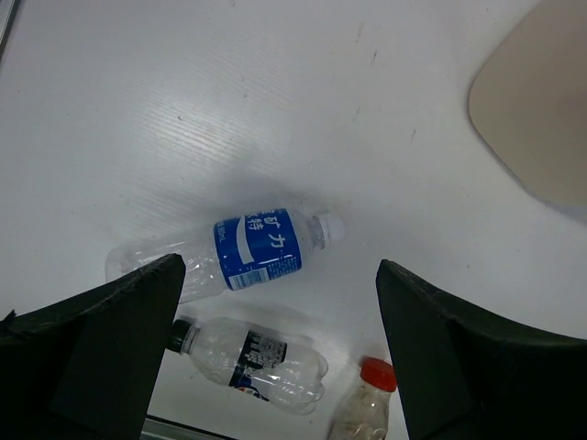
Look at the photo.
<question>The black cap at (178, 336) would vanish from the frame earliest under a pan in which direction, left or right?
1) left
2) right</question>
<answer>2)</answer>
<question>If a printer prints this photo starting from its bottom edge, which of the black cap at (178, 336) or the blue-labelled bottle at (245, 251) gets printed first?
1) the blue-labelled bottle
2) the black cap</question>
<answer>2)</answer>
<question>A horizontal line sweeps down the photo from the top edge. Which of the black cap at (178, 336) or the blue-labelled bottle at (245, 251) does it touch first?
1) the black cap
2) the blue-labelled bottle</question>
<answer>2)</answer>
<question>Would a leftward sideways sweep of the gripper, in the camera's view, be the direction that could clip the black cap at (178, 336)?
1) yes
2) no</question>
<answer>1)</answer>
